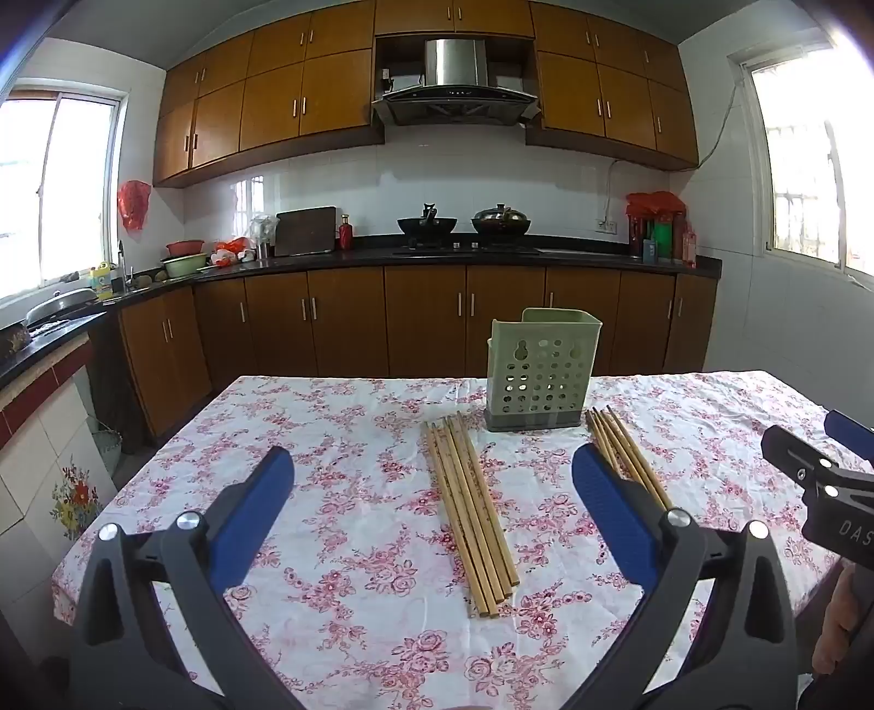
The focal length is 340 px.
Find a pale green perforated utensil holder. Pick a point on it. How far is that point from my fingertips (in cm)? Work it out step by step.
Where the fingertips would meet: pixel (434, 444), depth: about 13.1 cm
Pale green perforated utensil holder: pixel (540, 376), depth: about 37.8 cm
Ahead = object depth - fingertip depth = 37.8 - 13.1 = 24.7 cm
Right of the fingertips: about 12.3 cm
Down from the fingertips: about -1.2 cm
Straight-line distance = sqrt(ahead^2 + right^2 + down^2) = sqrt(24.7^2 + 12.3^2 + (-1.2)^2) = 27.6 cm
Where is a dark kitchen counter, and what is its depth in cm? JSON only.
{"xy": [437, 253], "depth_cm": 149.2}
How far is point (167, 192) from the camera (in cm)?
159.5
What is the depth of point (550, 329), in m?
0.351
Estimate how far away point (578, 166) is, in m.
1.731
